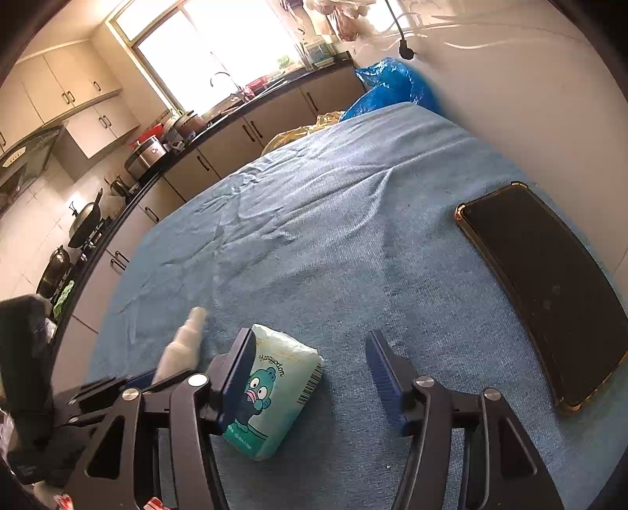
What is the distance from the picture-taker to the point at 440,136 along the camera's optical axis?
0.756ft

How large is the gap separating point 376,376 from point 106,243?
1.335 meters

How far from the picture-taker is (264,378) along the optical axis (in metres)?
0.121

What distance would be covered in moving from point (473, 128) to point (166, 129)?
2003mm

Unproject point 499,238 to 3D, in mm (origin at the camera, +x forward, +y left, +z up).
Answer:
(122, -126, 21)

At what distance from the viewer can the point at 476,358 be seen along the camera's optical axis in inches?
3.87

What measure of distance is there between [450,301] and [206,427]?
137mm

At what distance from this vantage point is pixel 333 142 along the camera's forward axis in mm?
340

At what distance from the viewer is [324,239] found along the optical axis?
0.682 ft

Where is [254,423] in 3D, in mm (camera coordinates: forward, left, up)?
(107, 29, -81)

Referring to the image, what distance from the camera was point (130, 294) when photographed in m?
0.355

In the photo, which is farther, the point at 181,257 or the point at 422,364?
the point at 181,257

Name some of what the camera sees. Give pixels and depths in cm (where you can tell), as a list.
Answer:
- black phone (546, 286)
- blue cloth (334, 220): 21.7 cm
- yellow bag (298, 133)
- blue plastic bag (393, 86): 48.6 cm
- tissue pack (275, 392): 11.6 cm
- kitchen counter (196, 137): 127.2 cm

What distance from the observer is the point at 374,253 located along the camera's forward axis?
0.173 m

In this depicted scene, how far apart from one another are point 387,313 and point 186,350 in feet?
0.513

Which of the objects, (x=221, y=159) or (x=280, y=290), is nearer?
(x=280, y=290)

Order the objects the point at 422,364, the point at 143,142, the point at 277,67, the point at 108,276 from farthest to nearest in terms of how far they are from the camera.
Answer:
the point at 277,67, the point at 143,142, the point at 108,276, the point at 422,364

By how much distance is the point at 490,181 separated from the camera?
0.523ft
